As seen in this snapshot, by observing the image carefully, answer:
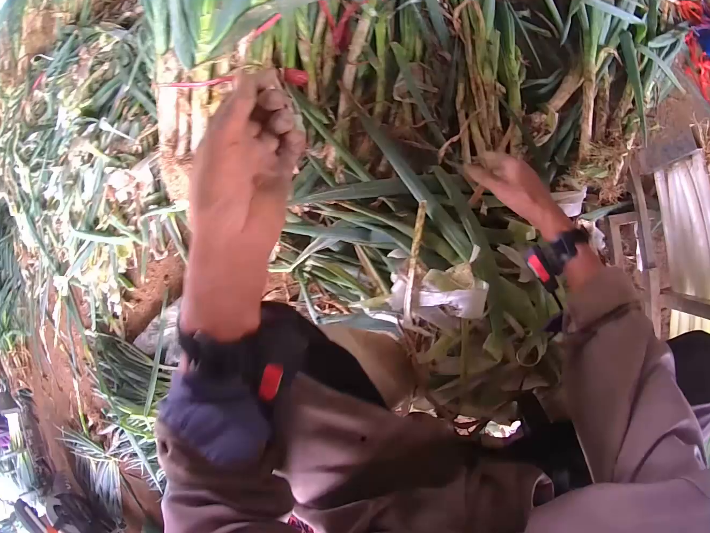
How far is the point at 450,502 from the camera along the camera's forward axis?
30.3 centimetres

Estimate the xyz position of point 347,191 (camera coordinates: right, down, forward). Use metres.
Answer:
(-0.015, -0.139, 0.605)

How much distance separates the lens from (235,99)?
20.7 cm

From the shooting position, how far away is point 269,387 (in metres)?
0.244

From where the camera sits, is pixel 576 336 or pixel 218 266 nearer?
pixel 218 266

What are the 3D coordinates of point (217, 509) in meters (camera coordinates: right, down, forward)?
(-0.120, 0.203, 0.204)

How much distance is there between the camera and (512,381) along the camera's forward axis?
1.613ft

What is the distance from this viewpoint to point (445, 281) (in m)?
0.509

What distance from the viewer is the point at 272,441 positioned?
0.270 meters

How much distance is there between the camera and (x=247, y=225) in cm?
21.7

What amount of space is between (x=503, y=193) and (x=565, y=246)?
4.68 inches

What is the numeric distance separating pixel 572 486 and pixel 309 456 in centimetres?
35.4

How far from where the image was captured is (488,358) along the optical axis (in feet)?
1.560

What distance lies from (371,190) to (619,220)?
0.601 metres

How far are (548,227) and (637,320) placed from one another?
0.170 meters

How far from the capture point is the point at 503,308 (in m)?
0.484

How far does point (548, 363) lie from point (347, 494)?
0.395 m

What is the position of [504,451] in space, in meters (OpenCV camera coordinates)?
(0.194, 0.247, 0.355)

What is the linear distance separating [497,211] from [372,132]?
293mm
